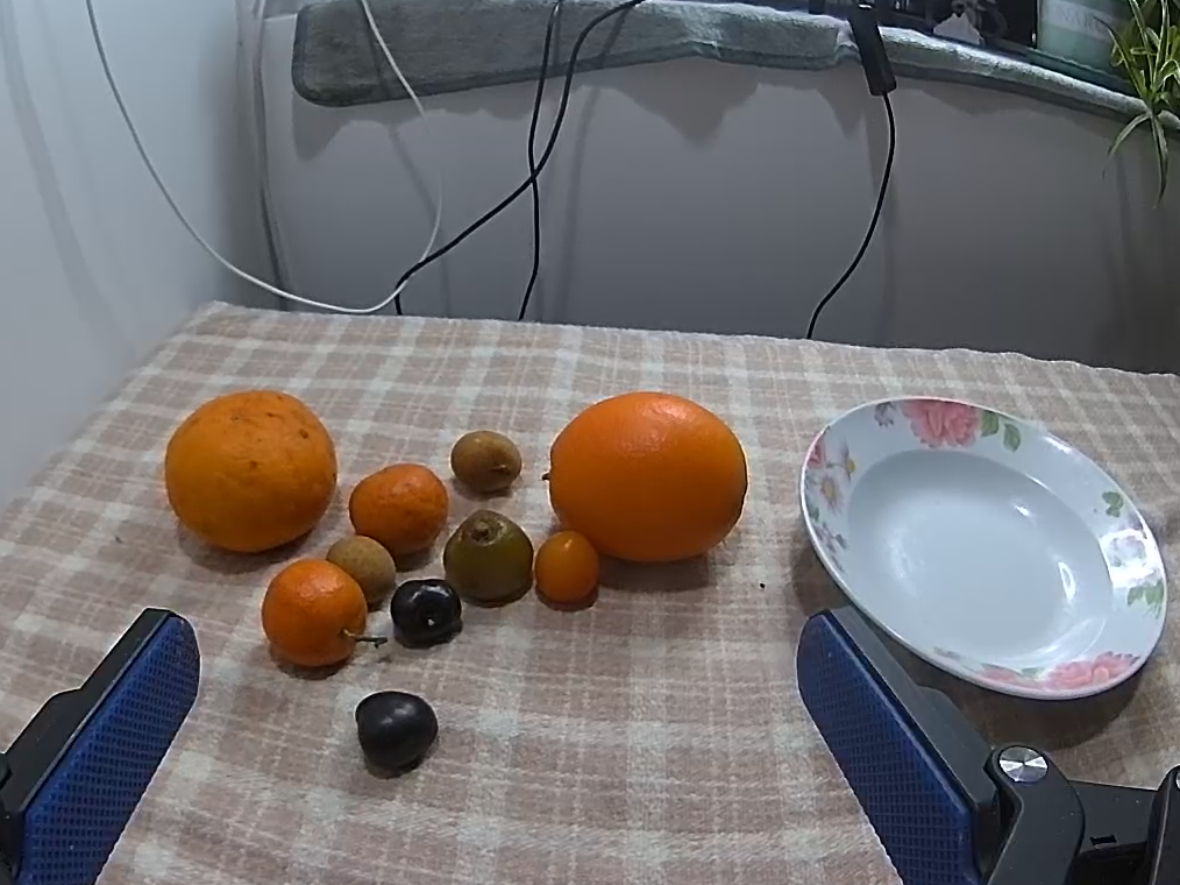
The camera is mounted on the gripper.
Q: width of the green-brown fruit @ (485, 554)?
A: 3.4 centimeters
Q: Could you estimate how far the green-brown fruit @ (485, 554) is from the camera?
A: 25.8 centimeters
